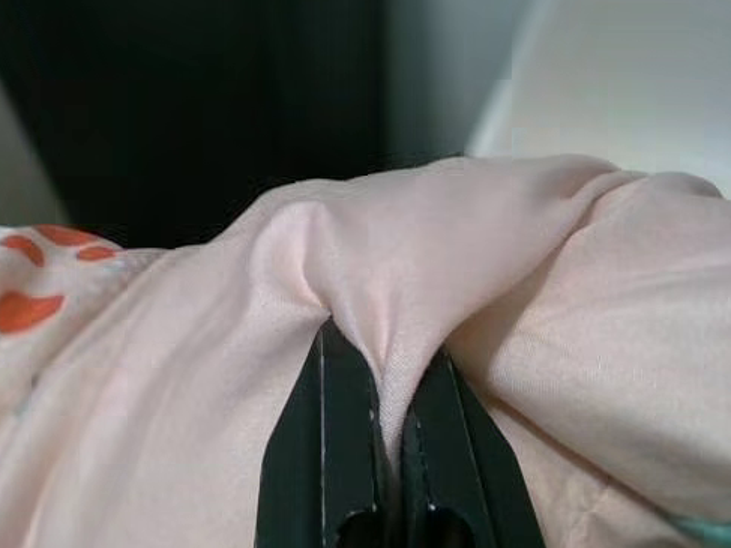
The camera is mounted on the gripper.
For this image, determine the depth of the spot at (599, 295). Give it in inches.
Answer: 4.2 inches
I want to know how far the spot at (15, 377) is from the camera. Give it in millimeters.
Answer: 172 millimeters
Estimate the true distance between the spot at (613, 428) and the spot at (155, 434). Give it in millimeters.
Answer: 83 millimeters
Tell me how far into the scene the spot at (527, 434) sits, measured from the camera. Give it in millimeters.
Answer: 103 millimeters
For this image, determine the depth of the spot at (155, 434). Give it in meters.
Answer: 0.120 meters
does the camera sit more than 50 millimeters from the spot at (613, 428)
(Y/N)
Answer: Y
